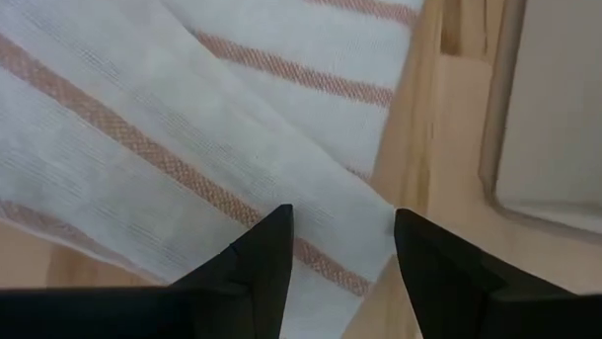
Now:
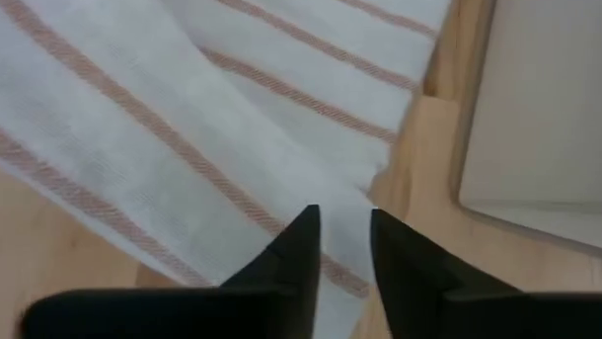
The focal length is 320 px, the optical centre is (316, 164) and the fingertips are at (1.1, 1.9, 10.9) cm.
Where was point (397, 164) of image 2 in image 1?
[409, 150]
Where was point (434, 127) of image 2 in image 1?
[458, 98]
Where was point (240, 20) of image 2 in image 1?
out of view
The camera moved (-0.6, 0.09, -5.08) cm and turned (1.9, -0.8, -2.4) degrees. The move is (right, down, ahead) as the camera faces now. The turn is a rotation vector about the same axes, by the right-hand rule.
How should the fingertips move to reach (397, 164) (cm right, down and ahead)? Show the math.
Match in image 1: (409, 150)
Lens distortion: small
Without the rotation = (409, 150) rotated by (-1.9, 0.8, 2.4) degrees = (414, 165)
Shift in x = 414 − 397 = 17 px
Pixels from centre = 414 − 316 = 98 px
Depth = (focal length × move right − pixels from centre × move ahead) ÷ shift = (320 × (-0.6) − 98 × (-5.08)) ÷ 17 = (-192 − (-497.84)) ÷ 17 = 305.84 ÷ 17 = 18.0 cm
Right of the camera = (x − centre x) × depth ÷ focal length = (397 − 316) × 18.0 ÷ 320 = 4.6 cm
Down from the camera = (y − centre y) × depth ÷ focal length = (164 − 164) × 18.0 ÷ 320 = 0.0 cm
From the fingertips = (right, down, depth) − fingertips = (4.6, 0.0, 18.0) − (1.1, 1.9, 10.9) = (3.5, -1.9, 7.1) cm
Between the fingers? no
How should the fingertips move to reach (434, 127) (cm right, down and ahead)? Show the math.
Match in image 1: (458, 98)
Lens distortion: small
Without the rotation = (458, 98) rotated by (-1.9, 0.8, 2.4) degrees = (465, 115)
Shift in x = 465 − 434 = 31 px
Pixels from centre = 465 − 316 = 149 px
Depth = (focal length × move right − pixels from centre × move ahead) ÷ shift = (320 × (-0.6) − 149 × (-5.08)) ÷ 31 = (-192 − (-756.92)) ÷ 31 = 564.92 ÷ 31 = 18.2 cm
Right of the camera = (x − centre x) × depth ÷ focal length = (434 − 316) × 18.2 ÷ 320 = 6.7 cm
Down from the camera = (y − centre y) × depth ÷ focal length = (127 − 164) × 18.2 ÷ 320 = -2.1 cm
From the fingertips = (right, down, depth) − fingertips = (6.7, -2.1, 18.2) − (1.1, 1.9, 10.9) = (5.6, -4.0, 7.3) cm
Between the fingers? no
